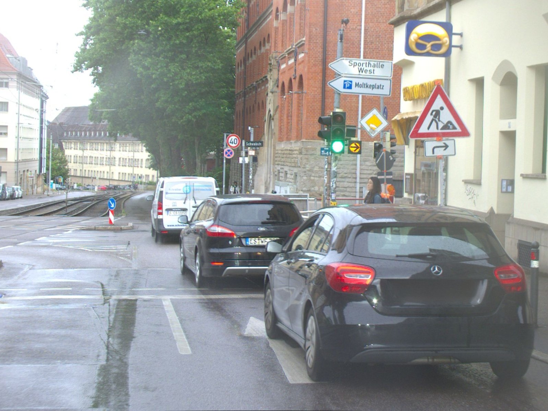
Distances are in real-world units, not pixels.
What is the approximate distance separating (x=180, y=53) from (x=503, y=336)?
6402cm

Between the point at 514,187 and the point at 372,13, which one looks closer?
the point at 514,187

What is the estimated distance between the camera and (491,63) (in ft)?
70.1

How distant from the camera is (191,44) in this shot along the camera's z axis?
74.4 meters

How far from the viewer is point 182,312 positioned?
48.7 feet

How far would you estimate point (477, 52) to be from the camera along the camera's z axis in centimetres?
2242

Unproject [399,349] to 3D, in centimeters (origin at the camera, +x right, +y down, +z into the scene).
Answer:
(92, 105, 863)

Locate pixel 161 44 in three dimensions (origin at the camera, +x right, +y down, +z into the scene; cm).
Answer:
(-688, -983, 7181)

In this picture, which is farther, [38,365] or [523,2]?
[523,2]

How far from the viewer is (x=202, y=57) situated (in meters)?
74.1

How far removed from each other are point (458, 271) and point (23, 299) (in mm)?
9298

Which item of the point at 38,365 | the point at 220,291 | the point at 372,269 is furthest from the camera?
the point at 220,291

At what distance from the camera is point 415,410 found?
27.4 feet

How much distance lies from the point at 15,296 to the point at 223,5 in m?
55.9

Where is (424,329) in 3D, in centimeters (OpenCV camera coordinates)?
(111, 91, 867)

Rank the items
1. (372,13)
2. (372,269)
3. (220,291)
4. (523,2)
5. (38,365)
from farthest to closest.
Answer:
(372,13) > (523,2) > (220,291) > (38,365) > (372,269)

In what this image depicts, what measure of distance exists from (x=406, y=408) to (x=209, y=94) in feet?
216

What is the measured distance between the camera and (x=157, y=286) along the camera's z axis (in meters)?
18.8

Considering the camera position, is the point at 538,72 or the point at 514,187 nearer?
the point at 538,72

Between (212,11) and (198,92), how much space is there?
5.85 metres

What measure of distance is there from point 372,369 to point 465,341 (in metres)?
0.71

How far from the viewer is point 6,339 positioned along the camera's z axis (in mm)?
12026

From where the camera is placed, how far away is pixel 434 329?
28.8 ft
